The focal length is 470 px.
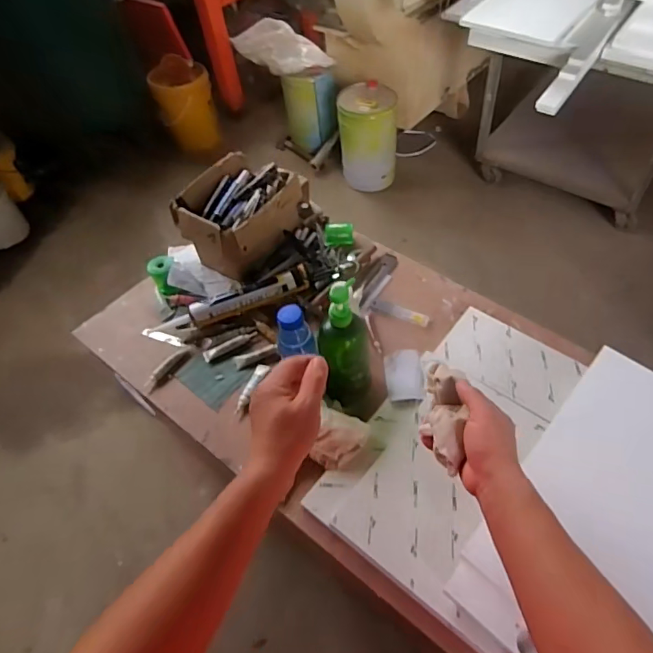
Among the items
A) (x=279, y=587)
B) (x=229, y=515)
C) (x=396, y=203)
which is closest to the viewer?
(x=229, y=515)

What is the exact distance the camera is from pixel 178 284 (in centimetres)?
107.6

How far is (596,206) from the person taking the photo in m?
2.421

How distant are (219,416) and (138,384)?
186 mm

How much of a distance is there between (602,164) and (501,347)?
1.883 m

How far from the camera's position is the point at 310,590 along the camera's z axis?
1.481 meters

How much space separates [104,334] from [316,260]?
0.475m

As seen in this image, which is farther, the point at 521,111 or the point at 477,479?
the point at 521,111

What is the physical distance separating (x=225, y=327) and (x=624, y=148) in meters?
2.156

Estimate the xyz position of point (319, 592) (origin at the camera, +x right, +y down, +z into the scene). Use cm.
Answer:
(-1.4, 81.6, 147.4)

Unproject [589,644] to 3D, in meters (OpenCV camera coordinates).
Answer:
(0.230, 0.277, 0.389)

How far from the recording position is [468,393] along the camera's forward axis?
55.2 centimetres

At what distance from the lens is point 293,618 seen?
4.819 ft

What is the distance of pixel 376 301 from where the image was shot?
1.053m

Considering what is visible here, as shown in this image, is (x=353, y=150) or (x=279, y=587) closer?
(x=279, y=587)

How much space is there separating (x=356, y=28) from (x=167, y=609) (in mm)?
2505

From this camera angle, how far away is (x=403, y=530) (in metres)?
0.727

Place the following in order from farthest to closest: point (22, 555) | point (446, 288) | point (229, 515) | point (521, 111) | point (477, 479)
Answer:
point (521, 111) > point (22, 555) > point (446, 288) > point (477, 479) > point (229, 515)

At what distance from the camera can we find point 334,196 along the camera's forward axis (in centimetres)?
277.7

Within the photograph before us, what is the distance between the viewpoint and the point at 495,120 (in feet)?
7.938

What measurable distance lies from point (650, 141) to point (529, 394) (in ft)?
6.277

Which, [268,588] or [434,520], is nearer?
[434,520]

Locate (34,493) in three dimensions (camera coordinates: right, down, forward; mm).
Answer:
(-1009, 586, 1809)
